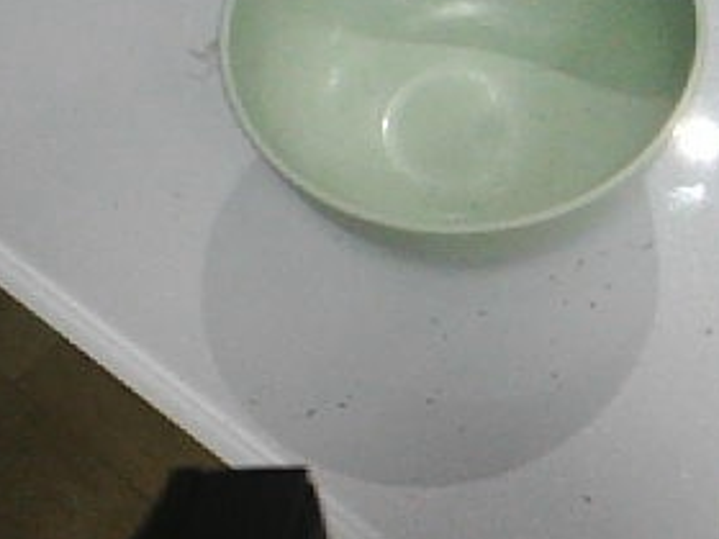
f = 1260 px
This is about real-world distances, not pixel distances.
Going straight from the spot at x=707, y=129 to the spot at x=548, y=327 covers 8.5 cm.
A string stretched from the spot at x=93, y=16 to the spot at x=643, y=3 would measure 18.7 cm.
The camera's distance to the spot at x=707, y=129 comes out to 38.9 cm.
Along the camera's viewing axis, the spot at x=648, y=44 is 35.9 cm out.
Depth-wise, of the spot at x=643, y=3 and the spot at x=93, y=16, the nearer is the spot at x=643, y=3.
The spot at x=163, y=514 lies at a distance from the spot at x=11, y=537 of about 109.3 cm.
